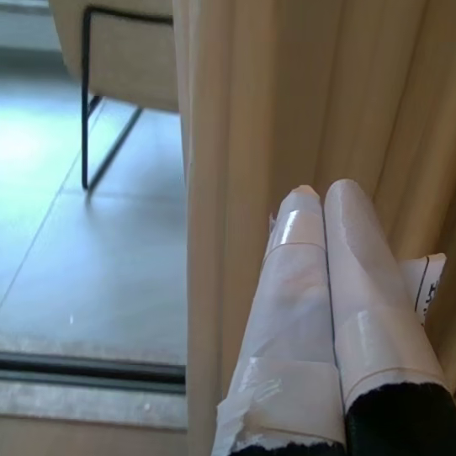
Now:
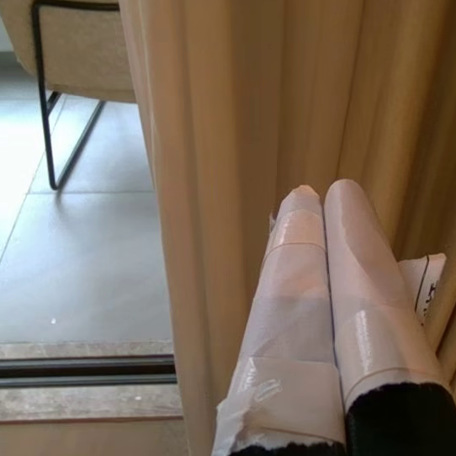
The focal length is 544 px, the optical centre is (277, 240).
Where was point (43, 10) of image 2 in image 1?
[94, 17]
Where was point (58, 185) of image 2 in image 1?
[90, 186]
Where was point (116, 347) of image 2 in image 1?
[130, 352]
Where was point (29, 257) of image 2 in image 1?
[55, 255]
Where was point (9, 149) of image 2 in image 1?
[46, 146]
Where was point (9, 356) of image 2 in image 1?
[26, 350]
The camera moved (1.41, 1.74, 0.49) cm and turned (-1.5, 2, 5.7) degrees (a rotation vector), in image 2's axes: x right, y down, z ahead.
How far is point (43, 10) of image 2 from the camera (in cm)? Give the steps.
Same point in image 1: (94, 17)
Lens distortion: small
Without the rotation = (94, 17) rotated by (1.5, -2, -5.7) degrees = (48, 18)
Shift in y = 18 − 10 = 8 px, too small to triangulate
Depth by eye ≈ 131.7 cm
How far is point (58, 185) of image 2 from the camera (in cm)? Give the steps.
Same point in image 1: (90, 186)
Lens distortion: small
Without the rotation = (90, 186) rotated by (1.5, -2, -5.7) degrees = (63, 191)
Shift in y = 191 − 185 = 6 px, too small to triangulate
Depth by eye ≈ 176.0 cm
